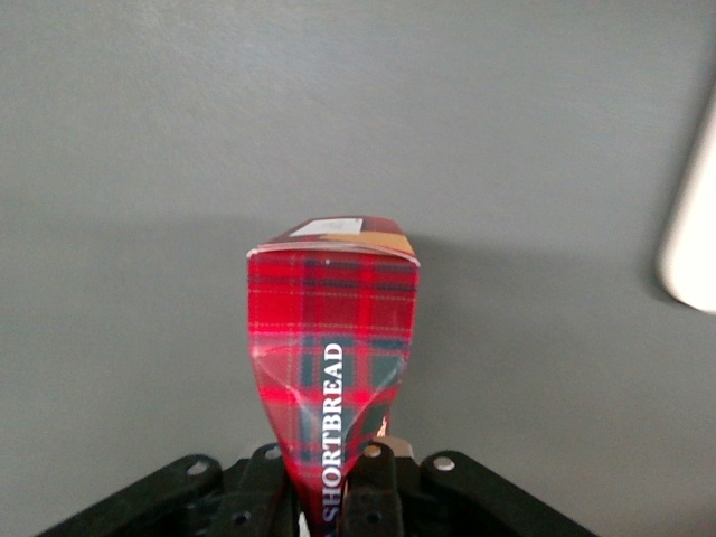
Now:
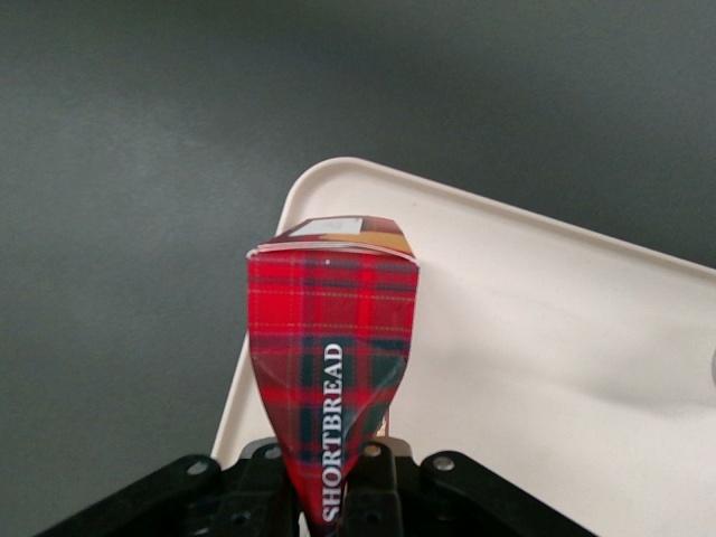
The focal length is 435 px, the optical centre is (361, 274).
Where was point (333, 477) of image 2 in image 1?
moved
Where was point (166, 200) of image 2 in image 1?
out of view
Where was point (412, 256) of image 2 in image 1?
moved
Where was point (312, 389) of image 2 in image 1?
moved
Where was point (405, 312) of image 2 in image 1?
moved
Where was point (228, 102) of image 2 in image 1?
out of view
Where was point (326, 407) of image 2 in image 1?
moved
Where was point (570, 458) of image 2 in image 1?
out of view
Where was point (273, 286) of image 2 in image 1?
moved
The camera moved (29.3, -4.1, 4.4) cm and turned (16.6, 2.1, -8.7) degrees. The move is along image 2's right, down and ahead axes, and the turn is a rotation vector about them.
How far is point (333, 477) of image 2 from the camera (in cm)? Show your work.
In image 1: it moved, so can't triangulate
Depth ~ 10.1 cm
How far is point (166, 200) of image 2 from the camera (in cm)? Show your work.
In image 1: out of view, so can't triangulate
Depth ~ 25.3 cm
